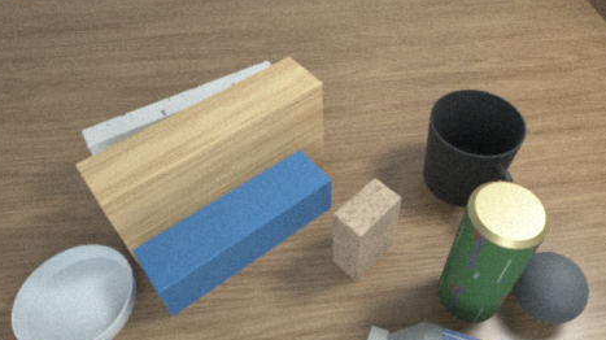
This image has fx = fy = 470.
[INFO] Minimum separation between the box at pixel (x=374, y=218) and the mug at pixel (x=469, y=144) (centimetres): 6.9
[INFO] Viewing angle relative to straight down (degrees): 38
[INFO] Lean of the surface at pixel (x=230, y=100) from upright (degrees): 90
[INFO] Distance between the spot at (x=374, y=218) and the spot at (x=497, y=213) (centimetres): 9.8
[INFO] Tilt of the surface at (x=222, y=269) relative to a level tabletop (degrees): 90
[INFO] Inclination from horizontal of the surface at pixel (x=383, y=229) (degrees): 90
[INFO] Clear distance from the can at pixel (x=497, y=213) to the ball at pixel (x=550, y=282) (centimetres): 0.6
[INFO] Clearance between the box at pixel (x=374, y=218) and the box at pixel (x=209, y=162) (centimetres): 10.0
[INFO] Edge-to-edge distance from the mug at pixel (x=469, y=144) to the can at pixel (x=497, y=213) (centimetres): 3.9
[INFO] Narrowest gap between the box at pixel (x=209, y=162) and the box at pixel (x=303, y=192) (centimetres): 0.8
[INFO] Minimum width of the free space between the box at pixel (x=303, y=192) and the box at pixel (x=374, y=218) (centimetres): 4.1
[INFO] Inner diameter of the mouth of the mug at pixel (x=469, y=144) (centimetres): 8.4
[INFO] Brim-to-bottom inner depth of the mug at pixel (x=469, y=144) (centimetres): 7.8
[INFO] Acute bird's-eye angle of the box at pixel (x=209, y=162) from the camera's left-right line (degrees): 38
